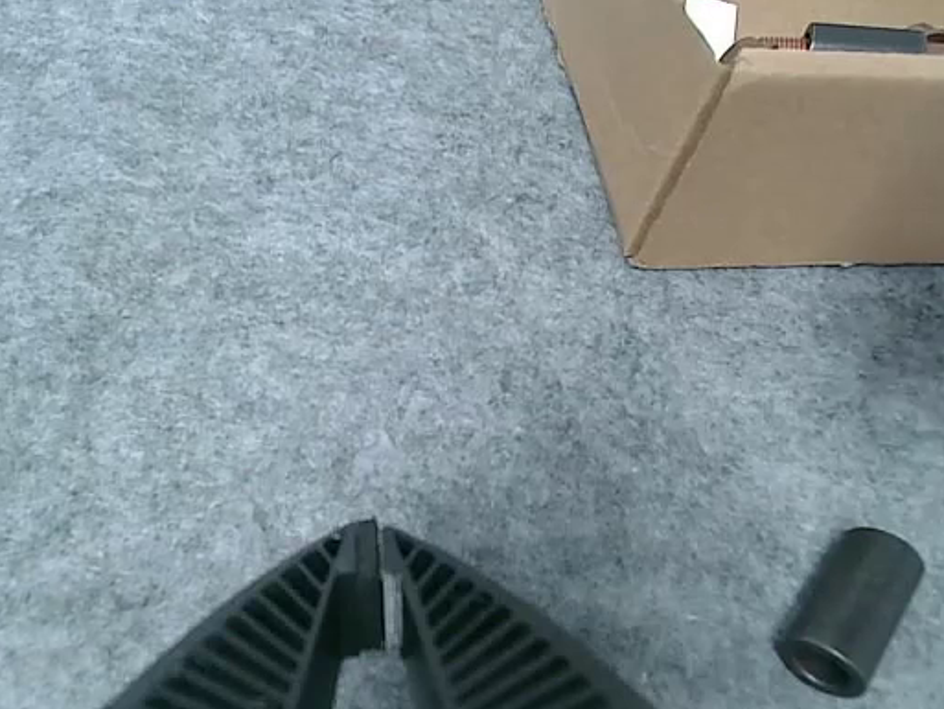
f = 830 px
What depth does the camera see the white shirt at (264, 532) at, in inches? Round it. White shirt not visible.
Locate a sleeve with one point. (847, 612)
